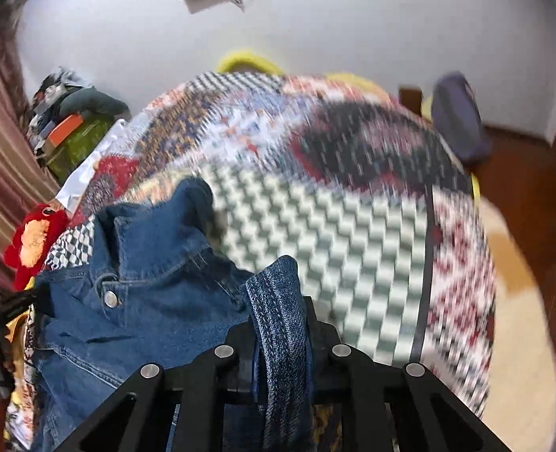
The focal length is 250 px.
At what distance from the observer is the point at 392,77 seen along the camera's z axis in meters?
1.02

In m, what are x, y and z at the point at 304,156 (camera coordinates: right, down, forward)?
(0.032, -0.086, 0.290)

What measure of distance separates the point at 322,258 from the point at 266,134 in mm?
199

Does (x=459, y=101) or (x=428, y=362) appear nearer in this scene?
(x=428, y=362)

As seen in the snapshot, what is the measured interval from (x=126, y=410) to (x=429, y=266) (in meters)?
0.22

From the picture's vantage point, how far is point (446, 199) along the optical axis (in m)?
0.22

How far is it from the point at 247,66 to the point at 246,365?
4.433ft

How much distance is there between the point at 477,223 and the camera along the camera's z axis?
19.2 centimetres

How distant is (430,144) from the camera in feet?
0.92

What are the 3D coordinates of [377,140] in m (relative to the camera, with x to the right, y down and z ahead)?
(0.134, -0.118, 0.299)

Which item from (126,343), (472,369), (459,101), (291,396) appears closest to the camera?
(291,396)

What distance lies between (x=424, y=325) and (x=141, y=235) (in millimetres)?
263

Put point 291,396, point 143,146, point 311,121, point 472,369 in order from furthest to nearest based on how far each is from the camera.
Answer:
point 143,146 > point 311,121 > point 472,369 > point 291,396

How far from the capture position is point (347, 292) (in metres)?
0.19

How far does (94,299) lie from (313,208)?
0.900ft

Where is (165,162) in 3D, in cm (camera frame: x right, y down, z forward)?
(-21.7, -12.4, 42.7)

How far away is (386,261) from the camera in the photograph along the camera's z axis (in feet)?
0.64

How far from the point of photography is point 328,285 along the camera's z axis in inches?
7.78

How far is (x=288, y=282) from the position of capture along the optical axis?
104 millimetres

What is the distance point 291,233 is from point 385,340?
0.13 meters

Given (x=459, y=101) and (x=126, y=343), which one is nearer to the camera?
(x=126, y=343)

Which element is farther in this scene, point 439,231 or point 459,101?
point 459,101

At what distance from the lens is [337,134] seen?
1.052 ft
